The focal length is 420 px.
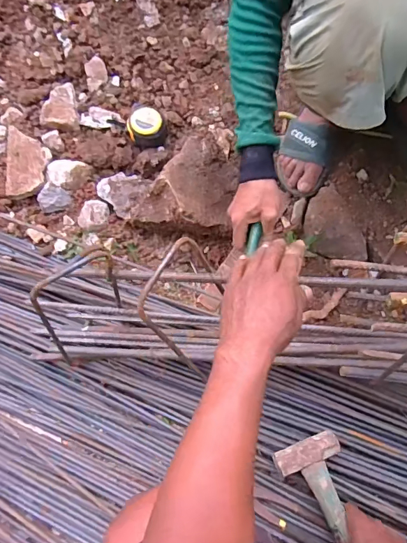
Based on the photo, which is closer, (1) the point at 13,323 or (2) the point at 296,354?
(2) the point at 296,354

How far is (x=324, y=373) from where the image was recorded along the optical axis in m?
0.676

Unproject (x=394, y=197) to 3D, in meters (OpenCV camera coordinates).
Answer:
(0.377, -0.144, 0.816)

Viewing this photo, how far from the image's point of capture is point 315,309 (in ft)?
2.545

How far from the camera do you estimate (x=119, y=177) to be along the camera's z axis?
876mm

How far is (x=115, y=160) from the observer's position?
2.879ft

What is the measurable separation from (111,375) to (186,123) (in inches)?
20.77

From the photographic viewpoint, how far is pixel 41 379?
729mm

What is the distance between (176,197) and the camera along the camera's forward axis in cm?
74.3

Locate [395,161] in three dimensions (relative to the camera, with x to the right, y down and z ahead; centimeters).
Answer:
(38.8, -21.9, 84.3)

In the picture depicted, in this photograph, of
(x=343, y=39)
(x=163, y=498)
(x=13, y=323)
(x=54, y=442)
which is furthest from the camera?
(x=13, y=323)

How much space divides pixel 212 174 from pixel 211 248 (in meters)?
0.136

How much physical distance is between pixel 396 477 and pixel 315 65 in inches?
23.79

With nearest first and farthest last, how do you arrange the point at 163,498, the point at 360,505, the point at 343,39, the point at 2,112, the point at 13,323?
the point at 163,498 < the point at 343,39 < the point at 360,505 < the point at 13,323 < the point at 2,112

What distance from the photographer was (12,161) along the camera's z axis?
893mm

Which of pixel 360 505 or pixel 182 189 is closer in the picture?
pixel 360 505

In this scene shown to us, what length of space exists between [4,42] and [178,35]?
0.357 meters

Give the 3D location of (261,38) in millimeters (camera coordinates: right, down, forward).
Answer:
(80, -313, 593)

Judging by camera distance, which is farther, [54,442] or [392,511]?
[54,442]

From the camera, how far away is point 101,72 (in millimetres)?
906

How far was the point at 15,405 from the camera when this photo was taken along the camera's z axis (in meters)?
0.713

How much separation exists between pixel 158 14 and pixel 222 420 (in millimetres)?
882

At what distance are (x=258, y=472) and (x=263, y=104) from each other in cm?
55.5
